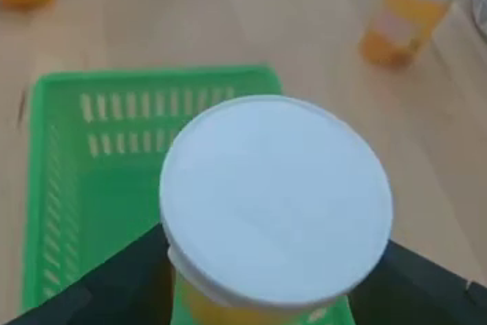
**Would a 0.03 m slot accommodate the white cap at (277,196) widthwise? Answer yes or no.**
No

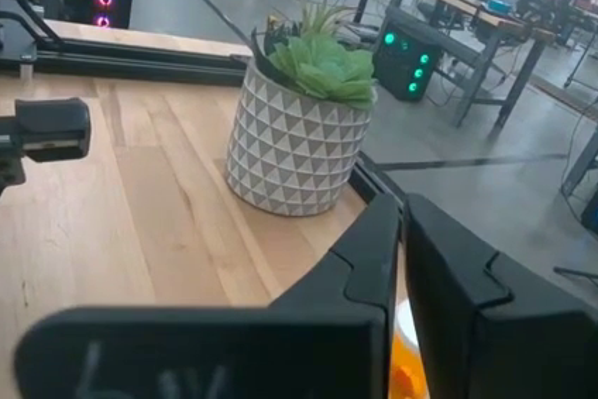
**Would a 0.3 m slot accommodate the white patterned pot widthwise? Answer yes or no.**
Yes

